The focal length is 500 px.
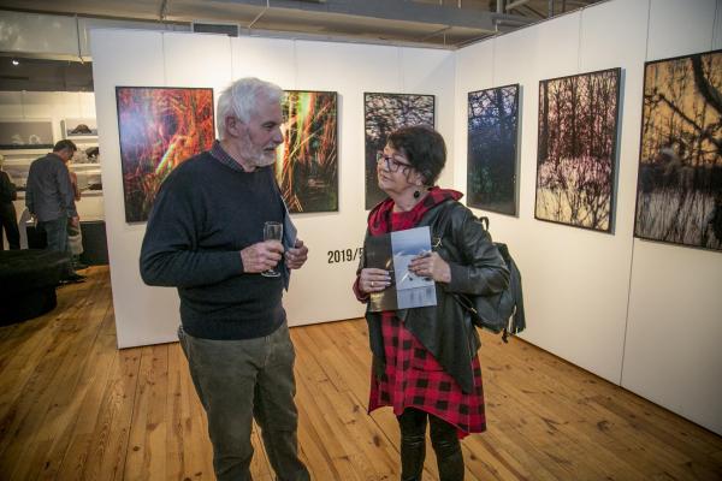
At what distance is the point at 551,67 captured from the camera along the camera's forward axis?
4.04 metres

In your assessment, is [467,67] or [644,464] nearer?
[644,464]

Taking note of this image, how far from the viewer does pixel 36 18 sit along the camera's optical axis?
570 cm

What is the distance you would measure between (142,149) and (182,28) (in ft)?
5.02

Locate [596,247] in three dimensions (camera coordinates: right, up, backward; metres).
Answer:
(1.75, -0.05, -3.72)

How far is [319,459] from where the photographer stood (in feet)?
9.34

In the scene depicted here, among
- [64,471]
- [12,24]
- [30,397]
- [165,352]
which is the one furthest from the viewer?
[12,24]

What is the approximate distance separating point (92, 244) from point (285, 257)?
22.6 ft

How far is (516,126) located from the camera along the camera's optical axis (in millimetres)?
4402

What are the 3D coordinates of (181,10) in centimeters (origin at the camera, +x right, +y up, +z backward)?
(-168, 216, -470)

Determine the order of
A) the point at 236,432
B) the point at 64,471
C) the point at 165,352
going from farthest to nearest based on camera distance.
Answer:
the point at 165,352 > the point at 64,471 > the point at 236,432

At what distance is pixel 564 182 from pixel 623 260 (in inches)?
30.5

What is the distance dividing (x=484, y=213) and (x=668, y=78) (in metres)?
2.17

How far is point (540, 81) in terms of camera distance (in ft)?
13.5

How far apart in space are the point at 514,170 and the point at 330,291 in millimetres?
2135

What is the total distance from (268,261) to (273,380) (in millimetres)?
591

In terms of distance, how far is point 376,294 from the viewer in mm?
1980

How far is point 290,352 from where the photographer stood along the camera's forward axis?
2174 millimetres

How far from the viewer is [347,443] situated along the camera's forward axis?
118 inches

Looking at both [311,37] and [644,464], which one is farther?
[311,37]

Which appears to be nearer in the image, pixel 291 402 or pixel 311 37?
pixel 291 402

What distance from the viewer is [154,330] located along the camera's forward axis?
459cm

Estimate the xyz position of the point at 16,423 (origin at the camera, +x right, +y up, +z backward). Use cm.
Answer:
(-225, -120, -327)
